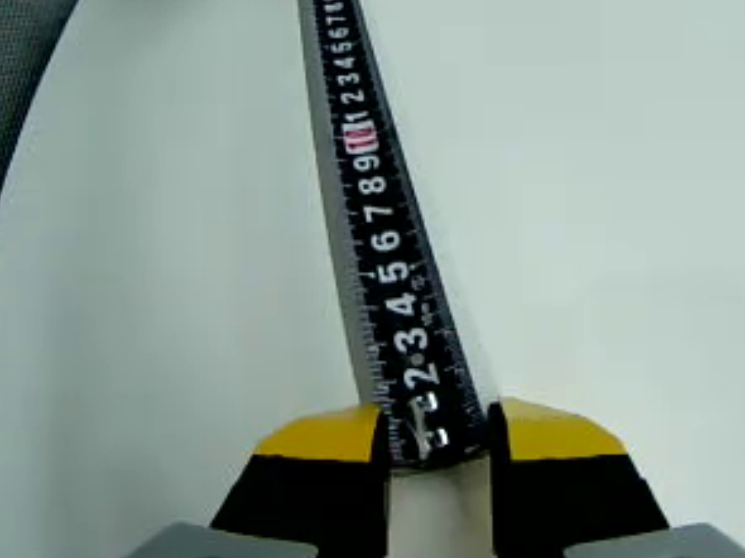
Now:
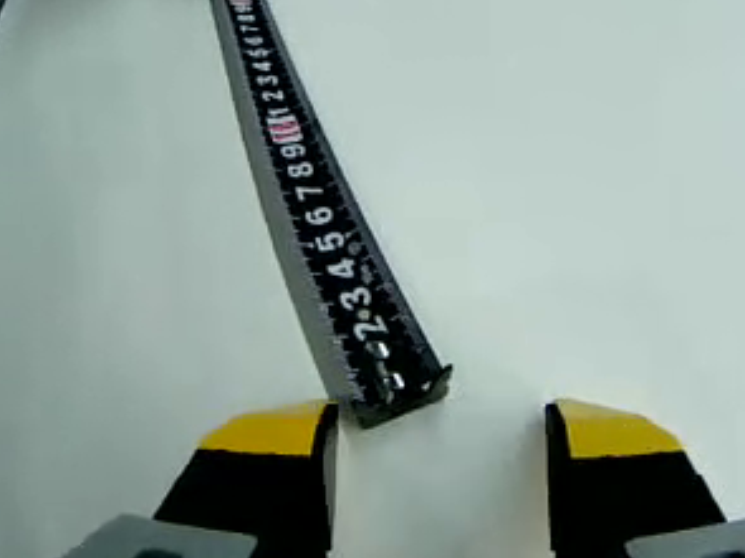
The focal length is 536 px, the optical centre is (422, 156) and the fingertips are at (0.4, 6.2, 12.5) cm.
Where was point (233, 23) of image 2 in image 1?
[317, 14]
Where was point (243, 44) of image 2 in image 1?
[326, 38]
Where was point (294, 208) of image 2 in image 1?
[359, 231]
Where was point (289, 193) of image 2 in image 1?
[355, 213]
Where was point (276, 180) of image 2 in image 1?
[343, 197]
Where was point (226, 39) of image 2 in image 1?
[307, 31]
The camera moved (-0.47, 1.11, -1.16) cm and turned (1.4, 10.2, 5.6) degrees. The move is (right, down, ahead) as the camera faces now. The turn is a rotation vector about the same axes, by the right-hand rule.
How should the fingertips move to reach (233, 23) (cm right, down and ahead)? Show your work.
Same point in image 1: (317, 14)
Lens distortion: too large to triangulate
Depth ≈ 22.2 cm
Right of the camera ≈ -8.4 cm
Down from the camera ≈ -5.9 cm
From the fingertips = (right, down, depth) − fingertips = (-8.4, -5.9, 22.2) − (0.4, 6.2, 12.5) = (-8.8, -12.1, 9.7) cm
If I closed now, would that point be between the fingertips? no
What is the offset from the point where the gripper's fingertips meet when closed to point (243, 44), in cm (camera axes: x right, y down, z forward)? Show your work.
Same point in image 1: (326, 38)
Lens distortion: too large to triangulate
Depth ≈ 21.1 cm
Right of the camera ≈ -7.4 cm
Down from the camera ≈ -4.7 cm
From the fingertips = (right, down, depth) − fingertips = (-7.4, -4.7, 21.1) − (0.4, 6.2, 12.5) = (-7.8, -10.9, 8.6) cm
If I closed now, would that point be between the fingertips? no
